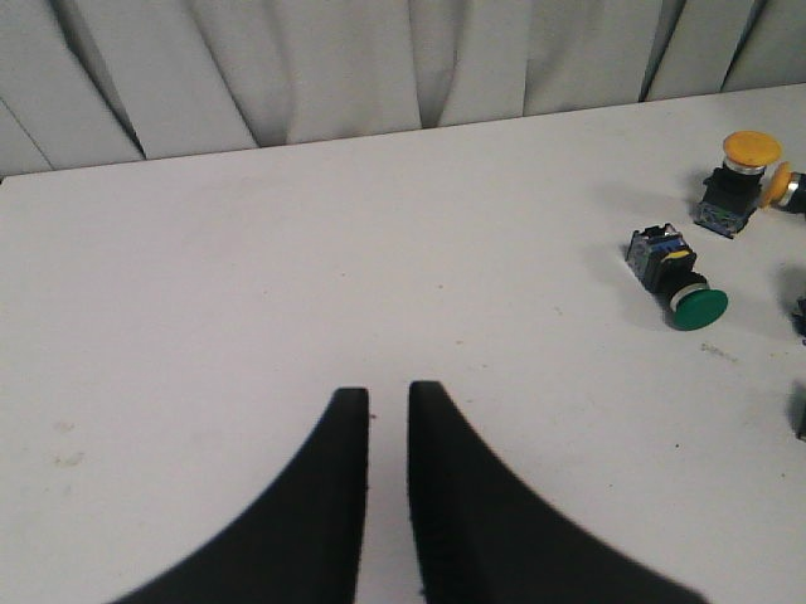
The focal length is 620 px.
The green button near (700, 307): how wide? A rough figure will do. 4 cm
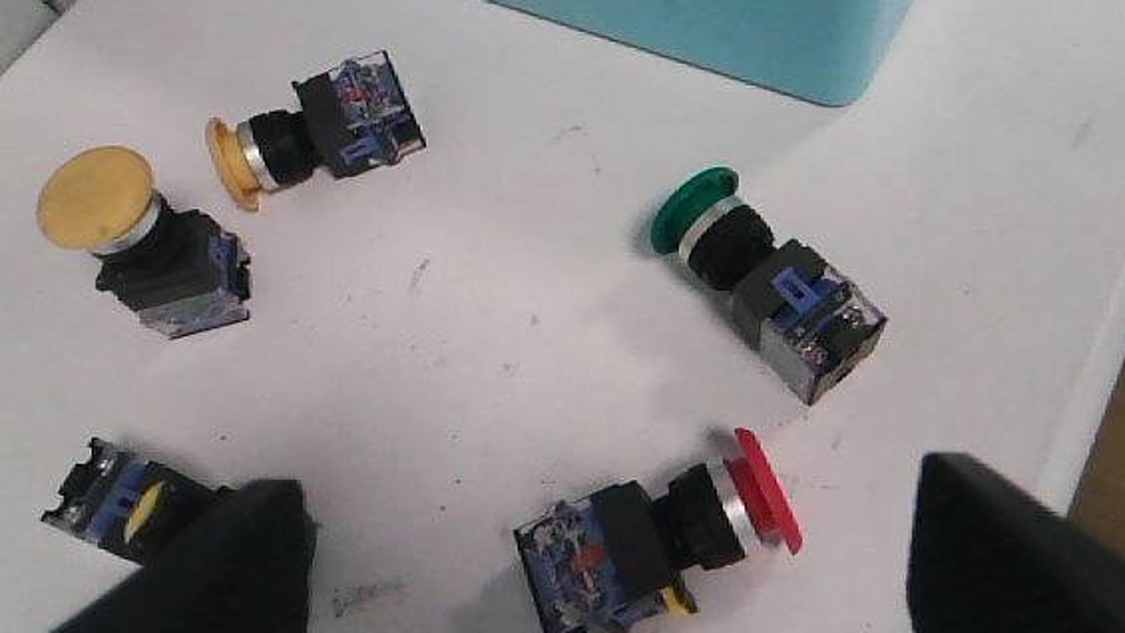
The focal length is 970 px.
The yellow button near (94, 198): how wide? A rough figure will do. 3 cm
